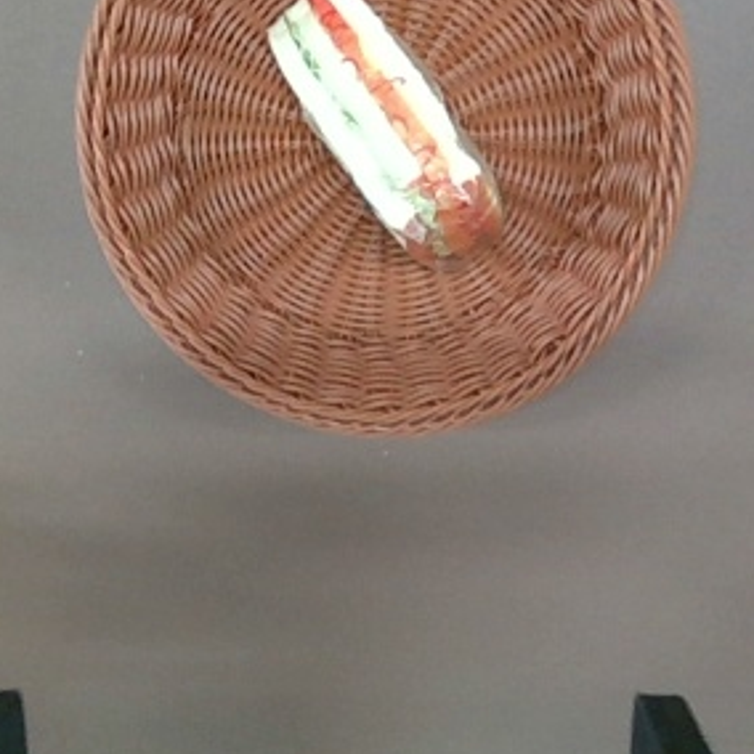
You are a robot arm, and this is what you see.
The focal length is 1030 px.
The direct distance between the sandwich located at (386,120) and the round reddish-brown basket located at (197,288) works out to 150 mm.
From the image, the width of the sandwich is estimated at 53 mm.
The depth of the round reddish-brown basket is 537 mm.
